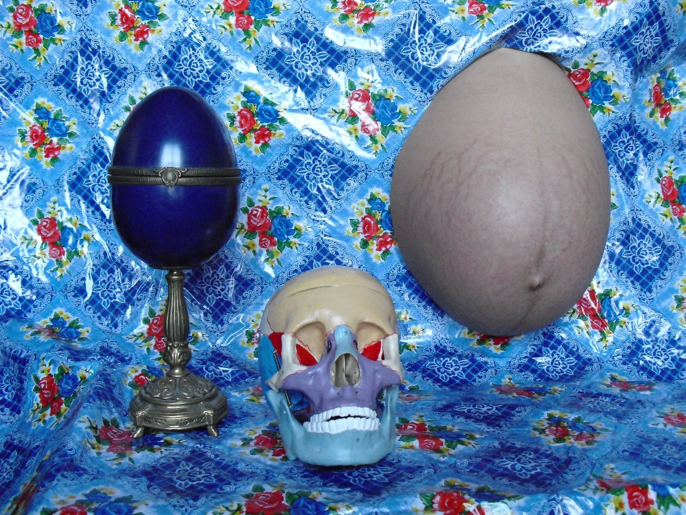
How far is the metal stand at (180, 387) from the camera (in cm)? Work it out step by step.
Edges: (174, 269), (179, 430)
True size ≈ 16.3 cm
Size in the image = √((179 − 174)² + (430 − 269)²) = 161 px
Focal length ≈ 710 px
Distance from the camera = focal length × true size / size in the image = 710 × 16.3 / 161 = 71.9 cm
